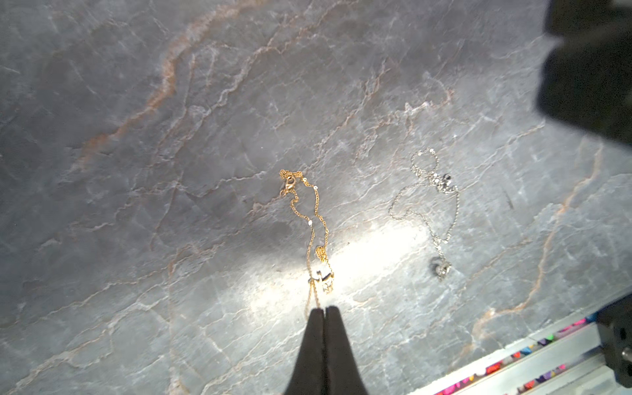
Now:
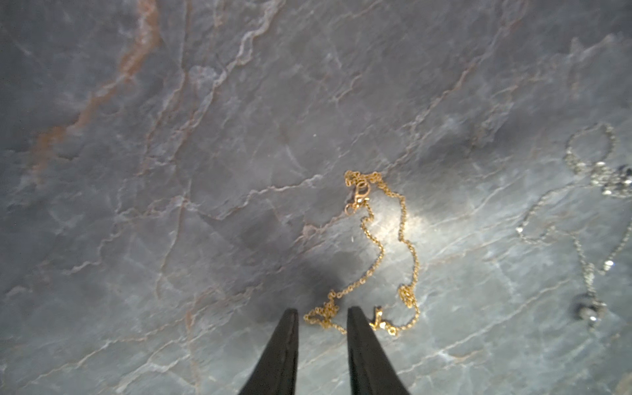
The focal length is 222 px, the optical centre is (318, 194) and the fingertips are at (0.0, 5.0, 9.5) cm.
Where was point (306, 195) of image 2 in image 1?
[255, 184]
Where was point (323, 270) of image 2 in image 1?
[265, 234]
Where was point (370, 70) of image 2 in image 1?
[294, 113]
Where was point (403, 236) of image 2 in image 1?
[317, 212]
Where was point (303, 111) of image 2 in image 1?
[255, 133]
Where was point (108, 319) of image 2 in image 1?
[113, 266]
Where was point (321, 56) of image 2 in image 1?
[266, 104]
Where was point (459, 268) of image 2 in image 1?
[354, 235]
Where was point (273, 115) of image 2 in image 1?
[237, 134]
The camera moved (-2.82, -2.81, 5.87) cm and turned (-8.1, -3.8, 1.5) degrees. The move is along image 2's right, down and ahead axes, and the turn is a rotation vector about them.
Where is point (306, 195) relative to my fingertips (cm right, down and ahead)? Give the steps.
Same point in image 1: (255, 184)
Lens distortion: small
Corrected for the turn = (255, 184) rotated by (8.1, 3.8, -1.5) degrees = (269, 154)
Shift in y = 154 - 195 = -41 px
Pixels from centre = 154 - 194 = -40 px
Depth = (focal length * move down - pixels from centre * move ahead) / shift = (222 * (-2.81) - (-40) * 5.87) / (-41) = (-623.82 - (-234.8)) / (-41) = -389.02 / (-41) = 9.5 cm
Right of the camera = (x - centre x) * depth / focal length = (306 - 318) * 9.5 / 222 = -0.5 cm
Down from the camera = (y - centre y) * depth / focal length = (195 - 194) * 9.5 / 222 = 0.0 cm
From the fingertips = (right, down, depth) - fingertips = (-0.5, 0.0, 9.5) - (0.0, 5.0, 9.5) = (-0.5, -5.0, 0.0) cm
Would closing now pinch that exact spot? no
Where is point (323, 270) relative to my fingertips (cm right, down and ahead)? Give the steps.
Same point in image 1: (265, 234)
Lens distortion: small
Corrected for the turn = (265, 234) rotated by (8.1, 3.8, -1.5) degrees = (282, 203)
Shift in y = 203 - 270 = -67 px
Pixels from centre = 203 - 194 = 9 px
Depth = (focal length * move down - pixels from centre * move ahead) / shift = (222 * (-2.81) - 9 * 5.87) / (-67) = (-623.82 - 52.83) / (-67) = -676.65 / (-67) = 10.1 cm
Right of the camera ≈ 0.2 cm
Down from the camera ≈ 3.2 cm
From the fingertips = (right, down, depth) - fingertips = (0.2, 3.2, 10.1) - (0.0, 5.0, 9.5) = (0.2, -1.8, 0.6) cm
Would closing now pinch that exact spot? maybe
